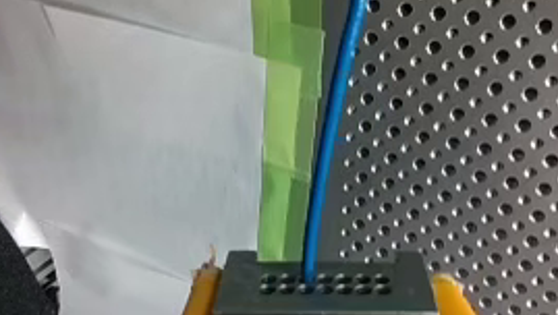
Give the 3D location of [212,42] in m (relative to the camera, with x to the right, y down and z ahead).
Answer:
(-0.046, -0.081, 0.451)

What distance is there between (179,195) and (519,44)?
12.04 inches

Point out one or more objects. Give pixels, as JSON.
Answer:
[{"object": "grey connector", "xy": [326, 297]}]

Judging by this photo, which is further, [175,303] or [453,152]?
[175,303]

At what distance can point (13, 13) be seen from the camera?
530 mm

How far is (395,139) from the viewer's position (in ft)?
1.373

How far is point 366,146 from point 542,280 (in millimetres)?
154

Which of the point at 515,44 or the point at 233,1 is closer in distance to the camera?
the point at 515,44

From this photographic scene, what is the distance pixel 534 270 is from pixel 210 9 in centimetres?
28.4

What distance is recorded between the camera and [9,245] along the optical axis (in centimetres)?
68.4

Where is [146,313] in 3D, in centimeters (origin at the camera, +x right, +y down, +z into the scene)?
(-13.6, 16.1, 64.0)

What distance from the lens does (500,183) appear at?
1.304ft

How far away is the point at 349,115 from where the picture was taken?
425 mm

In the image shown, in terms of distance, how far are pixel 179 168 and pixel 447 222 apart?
226 mm

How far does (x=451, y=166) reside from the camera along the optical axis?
413 millimetres

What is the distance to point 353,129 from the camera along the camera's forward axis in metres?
0.427

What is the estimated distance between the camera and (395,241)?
1.490ft
